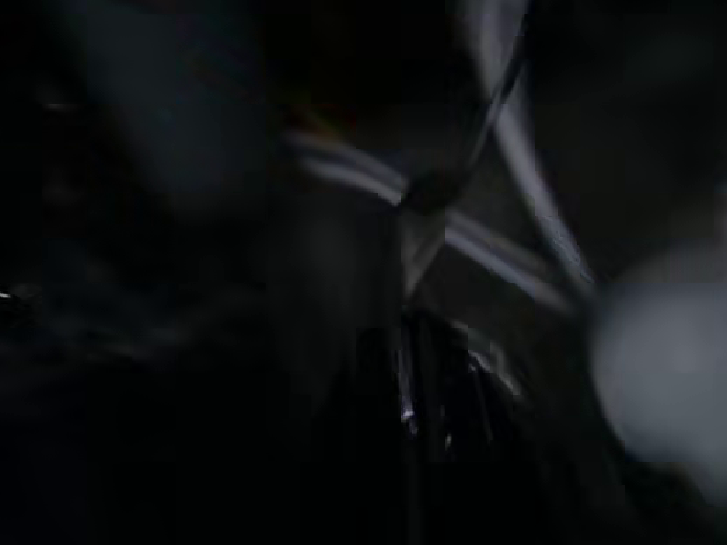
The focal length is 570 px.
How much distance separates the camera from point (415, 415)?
0.09 metres

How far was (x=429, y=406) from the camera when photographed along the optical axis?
3.42 inches

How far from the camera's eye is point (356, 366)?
0.297ft

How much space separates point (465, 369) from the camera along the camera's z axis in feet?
0.33

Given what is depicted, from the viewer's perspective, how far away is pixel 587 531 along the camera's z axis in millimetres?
64
